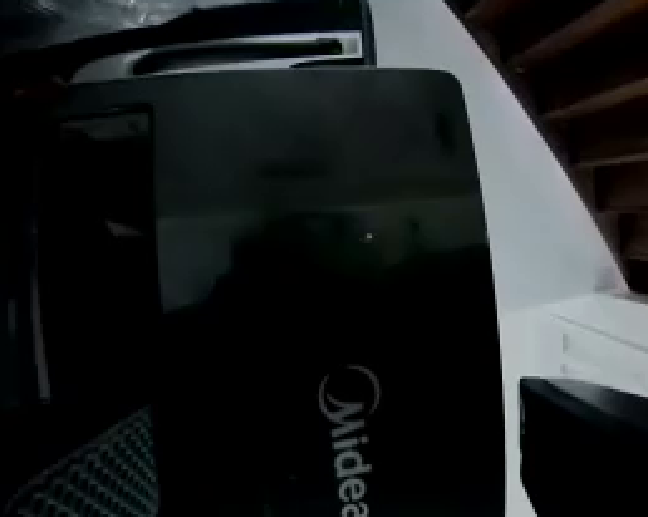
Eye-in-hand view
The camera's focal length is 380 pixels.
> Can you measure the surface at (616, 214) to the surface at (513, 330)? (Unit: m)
1.46 m
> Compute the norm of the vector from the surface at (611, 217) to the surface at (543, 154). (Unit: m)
0.49 m
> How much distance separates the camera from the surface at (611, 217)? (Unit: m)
1.56 m
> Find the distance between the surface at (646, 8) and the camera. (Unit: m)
0.78 m
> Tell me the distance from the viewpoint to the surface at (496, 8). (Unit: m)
1.27 m
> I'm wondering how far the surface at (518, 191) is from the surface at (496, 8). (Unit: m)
0.82 m
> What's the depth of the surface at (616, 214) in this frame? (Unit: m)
1.55 m
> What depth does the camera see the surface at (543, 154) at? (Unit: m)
1.52 m
